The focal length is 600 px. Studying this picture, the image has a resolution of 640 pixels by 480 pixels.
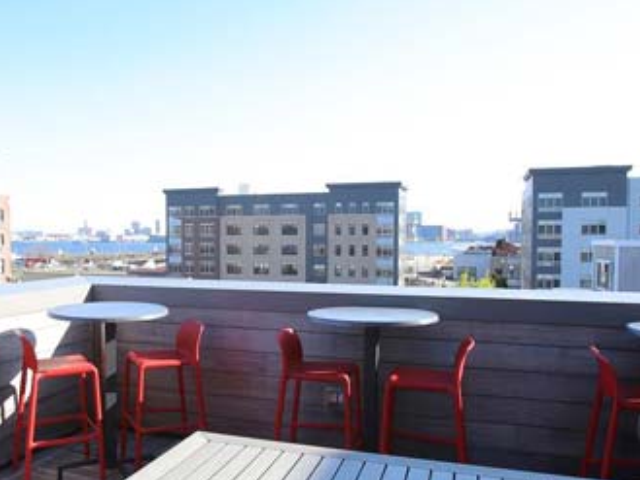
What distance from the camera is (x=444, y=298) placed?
144 inches

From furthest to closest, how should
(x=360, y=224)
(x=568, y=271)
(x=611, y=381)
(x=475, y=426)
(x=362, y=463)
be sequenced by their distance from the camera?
1. (x=360, y=224)
2. (x=568, y=271)
3. (x=475, y=426)
4. (x=611, y=381)
5. (x=362, y=463)

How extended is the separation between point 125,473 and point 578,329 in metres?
2.75

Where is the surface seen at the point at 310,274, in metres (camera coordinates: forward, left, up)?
(53.88, 1.04, -3.19)

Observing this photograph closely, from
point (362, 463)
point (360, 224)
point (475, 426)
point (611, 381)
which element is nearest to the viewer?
point (362, 463)

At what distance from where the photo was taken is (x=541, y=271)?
150 feet

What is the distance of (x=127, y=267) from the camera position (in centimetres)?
4614

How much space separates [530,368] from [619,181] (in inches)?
1815

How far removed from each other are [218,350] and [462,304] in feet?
5.19

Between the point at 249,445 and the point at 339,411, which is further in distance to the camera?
the point at 339,411

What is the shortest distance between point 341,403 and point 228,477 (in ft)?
7.29

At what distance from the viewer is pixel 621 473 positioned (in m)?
3.55

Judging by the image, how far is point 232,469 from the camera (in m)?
1.69

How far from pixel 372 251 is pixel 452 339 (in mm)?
50072

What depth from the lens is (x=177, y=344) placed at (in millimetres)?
3709

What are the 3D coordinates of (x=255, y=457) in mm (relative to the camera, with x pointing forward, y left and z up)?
(1795, 198, -665)

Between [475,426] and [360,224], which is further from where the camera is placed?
[360,224]

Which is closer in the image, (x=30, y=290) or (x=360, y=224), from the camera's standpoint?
(x=30, y=290)

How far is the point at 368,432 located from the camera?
10.9 ft

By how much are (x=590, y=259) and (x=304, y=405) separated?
1537 inches

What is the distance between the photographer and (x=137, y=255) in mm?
60691

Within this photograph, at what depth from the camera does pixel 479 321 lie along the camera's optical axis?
3.62 meters

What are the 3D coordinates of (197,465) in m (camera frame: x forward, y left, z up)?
(1.72, 0.36, -0.67)
